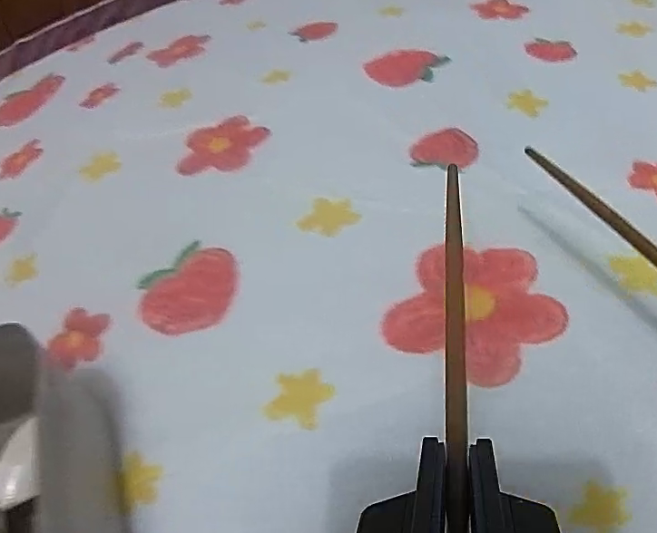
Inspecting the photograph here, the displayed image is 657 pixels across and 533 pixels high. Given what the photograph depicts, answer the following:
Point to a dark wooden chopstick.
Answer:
(455,290)

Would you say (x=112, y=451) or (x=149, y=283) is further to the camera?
(x=149, y=283)

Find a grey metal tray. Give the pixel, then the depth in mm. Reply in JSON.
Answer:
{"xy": [83, 426], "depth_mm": 179}

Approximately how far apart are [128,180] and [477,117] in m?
0.21

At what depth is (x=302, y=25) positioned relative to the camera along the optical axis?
0.42 meters

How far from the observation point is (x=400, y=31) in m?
0.38

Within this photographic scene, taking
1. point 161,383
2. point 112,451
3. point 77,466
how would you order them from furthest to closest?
point 161,383, point 112,451, point 77,466

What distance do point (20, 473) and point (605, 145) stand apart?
312 millimetres

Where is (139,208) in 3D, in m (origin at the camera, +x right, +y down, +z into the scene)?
(-0.106, -0.033, 0.298)

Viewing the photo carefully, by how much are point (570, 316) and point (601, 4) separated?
32.7cm

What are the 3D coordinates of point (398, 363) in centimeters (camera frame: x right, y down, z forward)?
(2.6, 3.6, 20.3)

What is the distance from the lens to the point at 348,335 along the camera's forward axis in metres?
0.22

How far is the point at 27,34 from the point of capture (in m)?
1.01

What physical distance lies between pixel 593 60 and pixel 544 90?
0.06m

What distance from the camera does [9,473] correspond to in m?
0.18

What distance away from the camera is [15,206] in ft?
1.10

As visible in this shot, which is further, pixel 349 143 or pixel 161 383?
pixel 349 143

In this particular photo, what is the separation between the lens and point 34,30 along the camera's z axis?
101.6cm

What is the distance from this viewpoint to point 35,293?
0.27m
